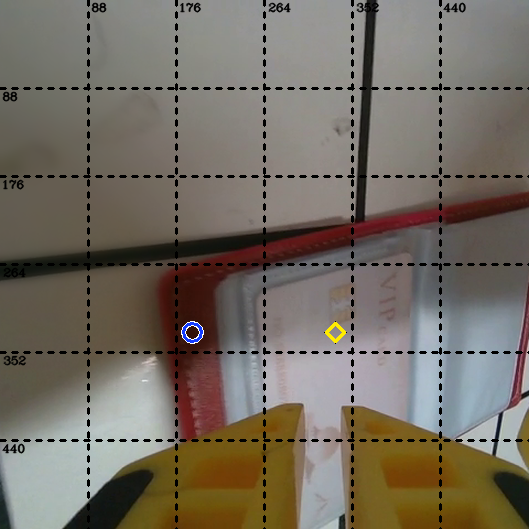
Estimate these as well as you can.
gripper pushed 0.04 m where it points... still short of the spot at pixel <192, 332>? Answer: no
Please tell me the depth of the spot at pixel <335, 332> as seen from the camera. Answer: approx. 0.128 m
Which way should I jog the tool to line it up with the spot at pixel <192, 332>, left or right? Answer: left
